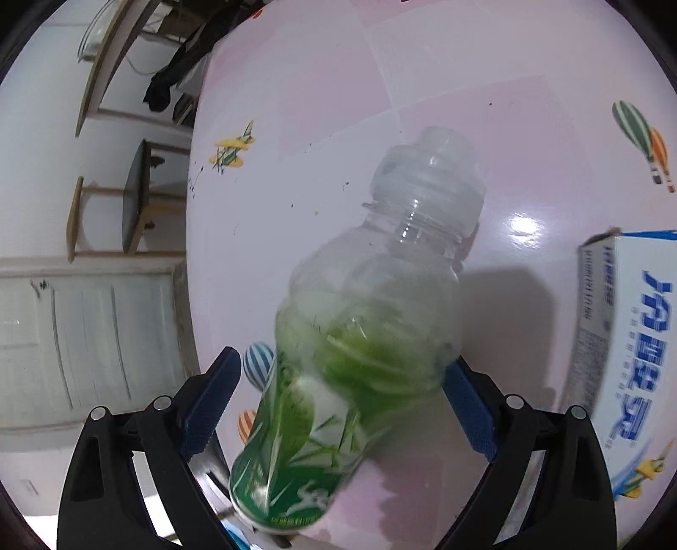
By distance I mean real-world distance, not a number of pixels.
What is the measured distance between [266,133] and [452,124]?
0.466 ft

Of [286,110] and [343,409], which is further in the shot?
[286,110]

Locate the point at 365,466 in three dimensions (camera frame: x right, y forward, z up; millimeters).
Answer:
(18, 129, -114)

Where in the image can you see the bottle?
(364, 339)

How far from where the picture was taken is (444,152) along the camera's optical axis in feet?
0.344

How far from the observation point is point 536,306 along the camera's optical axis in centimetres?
8.4

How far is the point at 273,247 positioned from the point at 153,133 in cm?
112.9

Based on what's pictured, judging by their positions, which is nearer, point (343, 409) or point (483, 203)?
point (343, 409)

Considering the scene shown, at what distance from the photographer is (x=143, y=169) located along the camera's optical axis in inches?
29.63

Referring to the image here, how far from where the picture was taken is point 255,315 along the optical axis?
0.593 feet

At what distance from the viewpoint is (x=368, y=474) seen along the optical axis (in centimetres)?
12.8

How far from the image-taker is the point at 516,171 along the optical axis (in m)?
0.086

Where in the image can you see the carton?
(622, 330)

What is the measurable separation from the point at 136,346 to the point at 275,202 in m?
1.576

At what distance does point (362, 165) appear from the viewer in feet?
0.429

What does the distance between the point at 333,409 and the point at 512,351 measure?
0.256ft

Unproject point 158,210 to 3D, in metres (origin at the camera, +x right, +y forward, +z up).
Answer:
(-0.682, 0.811, 0.266)

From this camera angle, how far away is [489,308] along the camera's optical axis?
9.6 centimetres

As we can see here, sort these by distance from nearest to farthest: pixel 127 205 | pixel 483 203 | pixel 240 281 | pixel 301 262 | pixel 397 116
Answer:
1. pixel 483 203
2. pixel 397 116
3. pixel 301 262
4. pixel 240 281
5. pixel 127 205
